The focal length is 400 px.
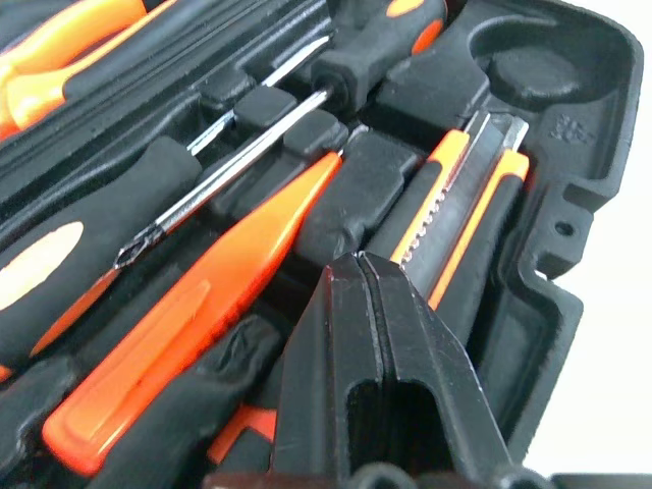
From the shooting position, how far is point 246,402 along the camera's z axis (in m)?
0.088

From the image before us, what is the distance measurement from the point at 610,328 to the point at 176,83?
0.154 m

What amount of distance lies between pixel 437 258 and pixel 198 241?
0.219 ft

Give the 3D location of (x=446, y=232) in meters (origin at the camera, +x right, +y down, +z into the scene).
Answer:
(0.033, -0.004, 0.110)

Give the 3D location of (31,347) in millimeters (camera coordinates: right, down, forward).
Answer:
(-69, 23, 93)

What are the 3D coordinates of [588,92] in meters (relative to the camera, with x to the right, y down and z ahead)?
(0.098, -0.059, 0.149)

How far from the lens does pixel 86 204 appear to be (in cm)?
10.9

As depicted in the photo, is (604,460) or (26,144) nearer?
(604,460)

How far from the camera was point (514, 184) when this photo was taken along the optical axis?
0.391 feet

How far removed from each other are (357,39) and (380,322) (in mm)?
125

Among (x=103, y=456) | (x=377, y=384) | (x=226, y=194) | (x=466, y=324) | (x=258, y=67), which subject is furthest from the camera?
(x=258, y=67)

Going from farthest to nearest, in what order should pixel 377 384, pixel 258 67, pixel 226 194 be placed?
pixel 258 67, pixel 226 194, pixel 377 384

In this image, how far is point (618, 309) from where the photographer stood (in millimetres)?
116

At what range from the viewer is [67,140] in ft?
0.391

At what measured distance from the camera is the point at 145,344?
3.47 inches

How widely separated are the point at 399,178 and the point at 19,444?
11.0cm

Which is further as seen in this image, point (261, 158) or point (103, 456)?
point (261, 158)

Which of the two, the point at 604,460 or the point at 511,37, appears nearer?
the point at 604,460

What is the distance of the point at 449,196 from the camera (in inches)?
4.52

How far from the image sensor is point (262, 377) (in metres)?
0.090

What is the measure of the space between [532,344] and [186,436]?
0.079 m

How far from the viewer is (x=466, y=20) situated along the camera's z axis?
0.162 m

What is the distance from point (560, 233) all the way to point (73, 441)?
12.4cm
